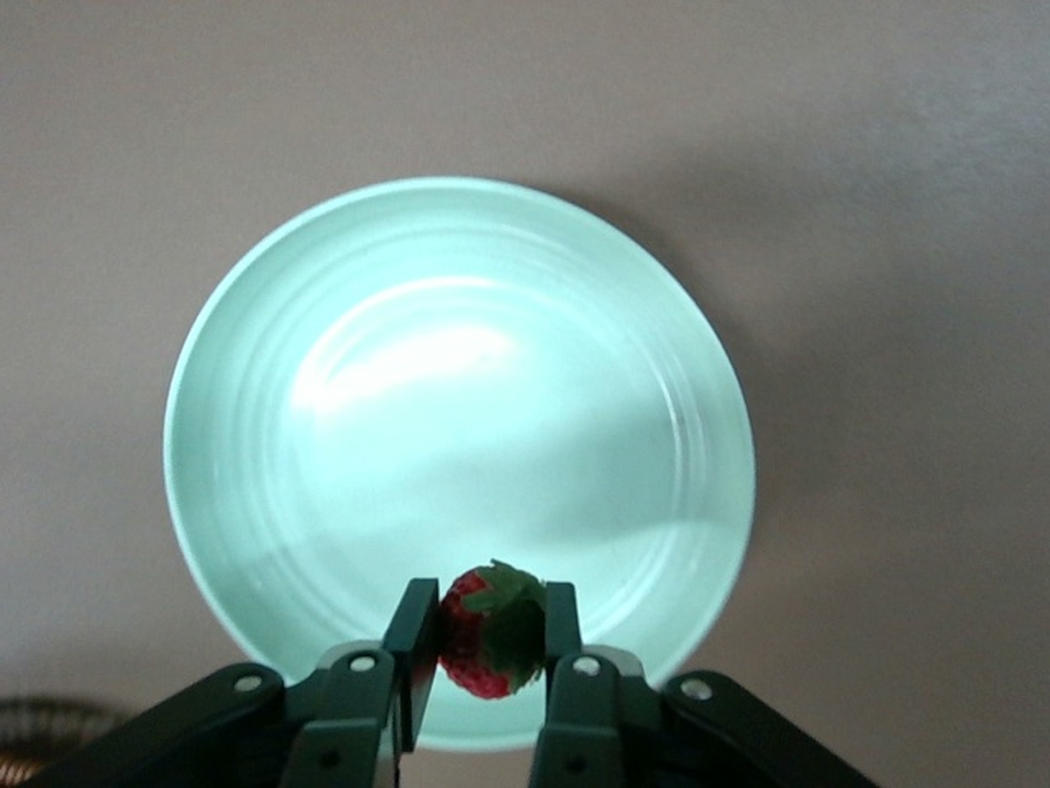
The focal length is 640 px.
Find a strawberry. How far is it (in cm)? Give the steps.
Pixel: (491, 631)
Edges: (492, 562), (492, 700)
Span in the image = 700 - 562 = 138 px
Real span ~ 3.1 cm
Depth = focal length * real span / span in the image = 640 * 3.1 / 138 = 14.4 cm
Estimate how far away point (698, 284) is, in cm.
21.5
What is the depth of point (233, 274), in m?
0.202
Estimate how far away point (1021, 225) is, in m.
0.203
